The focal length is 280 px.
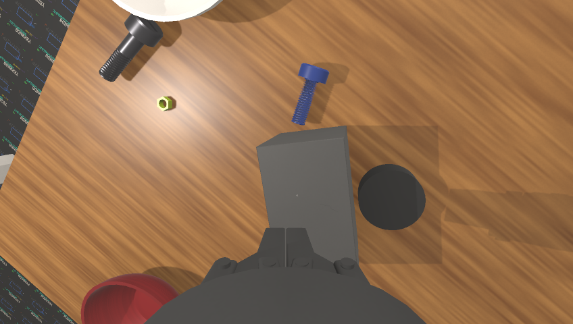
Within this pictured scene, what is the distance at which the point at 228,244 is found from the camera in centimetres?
24.1

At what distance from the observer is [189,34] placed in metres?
0.206

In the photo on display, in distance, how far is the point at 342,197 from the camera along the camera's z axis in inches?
5.95

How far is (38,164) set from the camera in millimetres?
267

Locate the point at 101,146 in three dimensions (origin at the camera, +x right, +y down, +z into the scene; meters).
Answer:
(-0.160, -0.014, 0.246)

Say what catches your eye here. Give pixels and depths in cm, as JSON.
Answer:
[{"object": "bolt", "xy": [305, 98], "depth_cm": 18.5}, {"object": "block", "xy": [311, 189], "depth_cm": 15.4}, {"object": "nut", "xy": [161, 104], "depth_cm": 22.1}, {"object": "cap", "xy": [390, 197], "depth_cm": 18.4}, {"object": "bowl", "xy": [126, 300], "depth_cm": 27.1}]

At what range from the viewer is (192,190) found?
236 mm

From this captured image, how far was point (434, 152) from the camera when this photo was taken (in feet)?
0.617

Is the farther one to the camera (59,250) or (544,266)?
(59,250)

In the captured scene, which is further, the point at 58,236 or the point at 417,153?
the point at 58,236

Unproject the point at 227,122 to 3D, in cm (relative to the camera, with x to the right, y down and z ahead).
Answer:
(-4.5, -3.0, 21.5)

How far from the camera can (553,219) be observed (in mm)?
182

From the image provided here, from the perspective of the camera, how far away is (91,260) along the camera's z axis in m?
0.281

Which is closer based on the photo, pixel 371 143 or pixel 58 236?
pixel 371 143

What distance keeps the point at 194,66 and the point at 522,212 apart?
246mm

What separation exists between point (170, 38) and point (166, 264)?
194 mm

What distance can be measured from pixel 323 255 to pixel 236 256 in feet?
0.347

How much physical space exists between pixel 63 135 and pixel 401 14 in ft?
0.942
